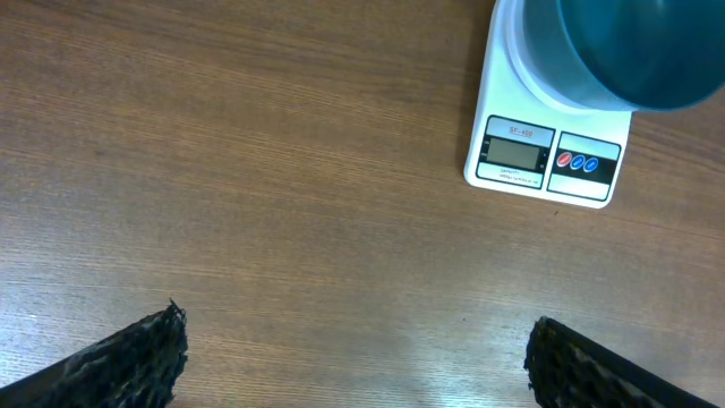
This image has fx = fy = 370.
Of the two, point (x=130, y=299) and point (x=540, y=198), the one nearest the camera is point (x=130, y=299).
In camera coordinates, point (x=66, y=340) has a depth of 27.9 cm.
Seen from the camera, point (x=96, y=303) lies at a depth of 28.2 cm.
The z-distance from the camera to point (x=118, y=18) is 27.6 cm.
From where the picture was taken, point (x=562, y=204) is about 36.1 cm away.
